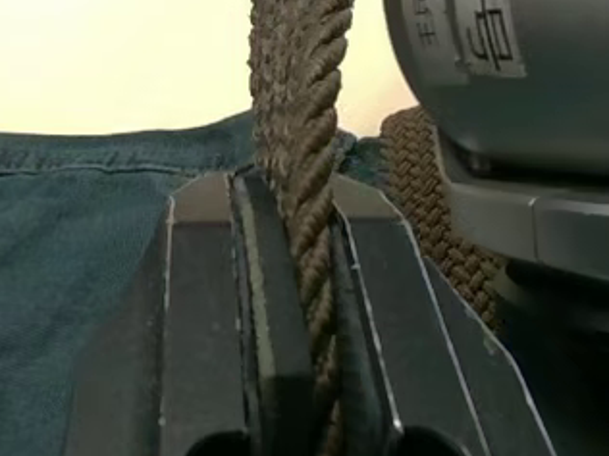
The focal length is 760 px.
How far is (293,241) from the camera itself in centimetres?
7.3

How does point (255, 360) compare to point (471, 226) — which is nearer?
point (255, 360)

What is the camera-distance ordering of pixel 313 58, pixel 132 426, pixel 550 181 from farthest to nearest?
pixel 550 181 > pixel 313 58 > pixel 132 426

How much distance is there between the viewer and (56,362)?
0.829 ft

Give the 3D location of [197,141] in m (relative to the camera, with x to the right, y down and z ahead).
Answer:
(-0.045, -0.036, 0.311)

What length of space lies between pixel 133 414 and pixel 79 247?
0.24 meters

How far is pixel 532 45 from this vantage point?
0.11 metres

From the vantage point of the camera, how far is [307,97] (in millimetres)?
78

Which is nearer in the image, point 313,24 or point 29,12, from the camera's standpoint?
point 313,24

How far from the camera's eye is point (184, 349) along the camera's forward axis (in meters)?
0.06

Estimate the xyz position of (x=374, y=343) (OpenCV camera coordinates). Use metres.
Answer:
(0.005, 0.009, 0.063)

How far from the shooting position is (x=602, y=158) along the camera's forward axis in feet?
0.37

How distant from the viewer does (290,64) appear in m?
0.09

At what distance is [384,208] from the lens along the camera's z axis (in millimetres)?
79

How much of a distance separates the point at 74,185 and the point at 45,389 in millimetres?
89

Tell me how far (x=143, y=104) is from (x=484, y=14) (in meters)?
0.25

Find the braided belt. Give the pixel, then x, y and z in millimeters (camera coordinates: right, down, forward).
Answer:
(295, 147), at (-1, -8, 77)

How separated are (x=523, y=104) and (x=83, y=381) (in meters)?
0.08
